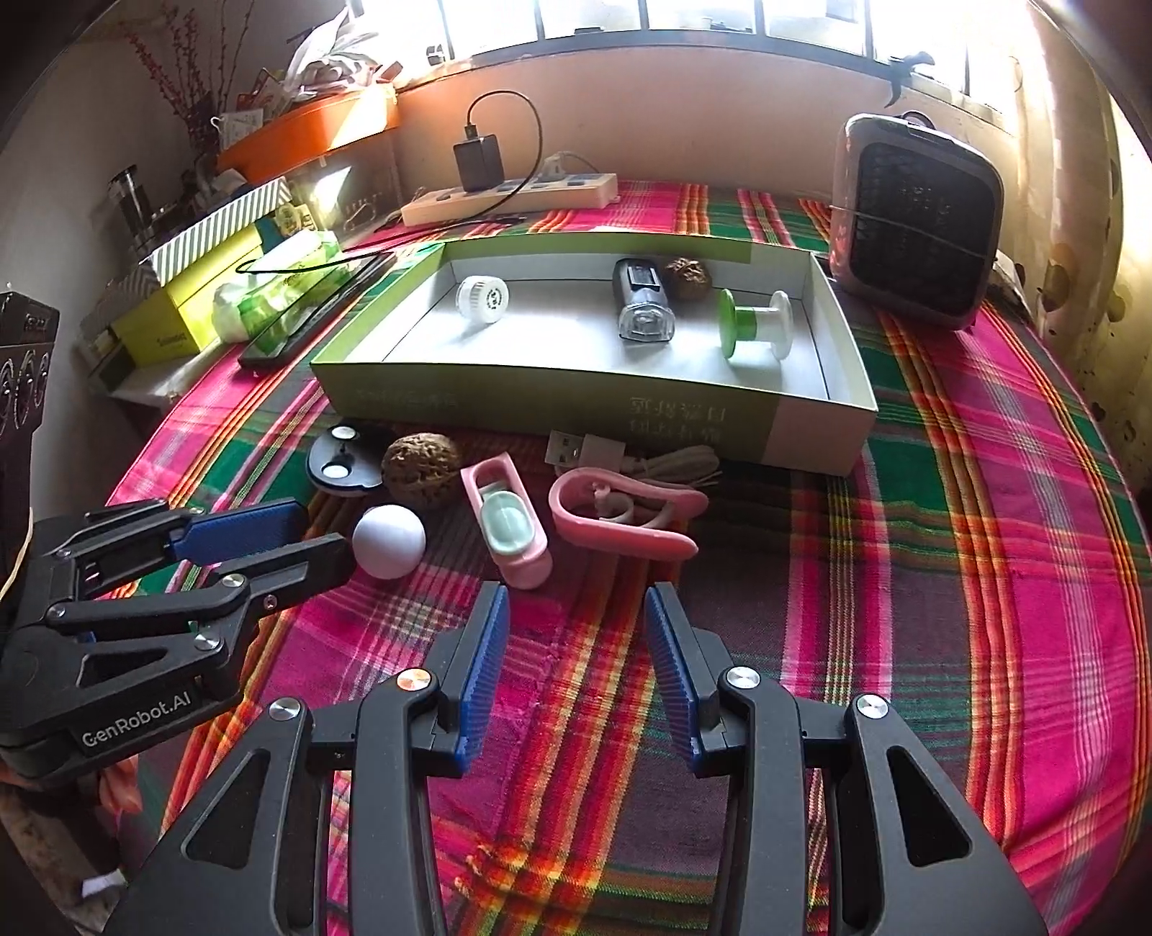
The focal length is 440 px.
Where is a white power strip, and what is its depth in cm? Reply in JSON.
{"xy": [590, 190], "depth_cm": 37.1}
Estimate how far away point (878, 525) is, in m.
0.135
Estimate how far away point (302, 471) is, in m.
0.190
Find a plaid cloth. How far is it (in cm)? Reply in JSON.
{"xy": [594, 820], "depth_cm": 9.2}
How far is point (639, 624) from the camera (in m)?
0.128
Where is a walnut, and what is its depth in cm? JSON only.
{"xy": [422, 466], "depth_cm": 14.7}
